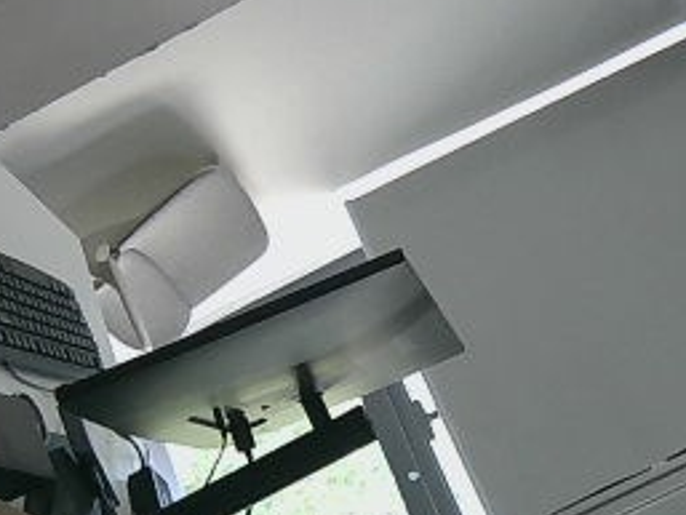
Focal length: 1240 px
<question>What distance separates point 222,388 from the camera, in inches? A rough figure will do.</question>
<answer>Its depth is about 45 inches.</answer>
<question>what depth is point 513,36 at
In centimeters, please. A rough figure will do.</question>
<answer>It's roughly 273 centimeters from the lens.</answer>
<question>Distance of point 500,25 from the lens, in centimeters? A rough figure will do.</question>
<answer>It's roughly 269 centimeters from the lens.</answer>
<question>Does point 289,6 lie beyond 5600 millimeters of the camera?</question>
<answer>no</answer>
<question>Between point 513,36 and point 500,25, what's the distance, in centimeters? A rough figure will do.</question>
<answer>Approximately 6 centimeters.</answer>
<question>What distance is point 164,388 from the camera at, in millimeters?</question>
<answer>Somewhere near 1079 millimeters.</answer>
